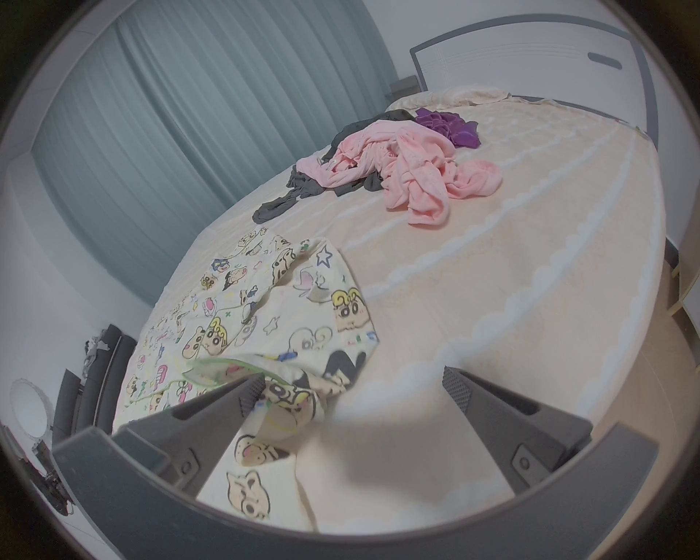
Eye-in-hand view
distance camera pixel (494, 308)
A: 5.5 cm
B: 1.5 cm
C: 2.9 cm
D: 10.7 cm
D
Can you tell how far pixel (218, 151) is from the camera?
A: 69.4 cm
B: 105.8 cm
B
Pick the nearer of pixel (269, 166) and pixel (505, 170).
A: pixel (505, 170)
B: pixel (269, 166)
A
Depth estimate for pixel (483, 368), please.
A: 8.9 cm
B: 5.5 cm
A
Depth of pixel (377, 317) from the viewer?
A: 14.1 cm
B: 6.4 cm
A
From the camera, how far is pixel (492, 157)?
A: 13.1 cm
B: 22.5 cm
B
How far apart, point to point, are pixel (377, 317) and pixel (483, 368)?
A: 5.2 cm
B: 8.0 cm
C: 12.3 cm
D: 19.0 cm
B
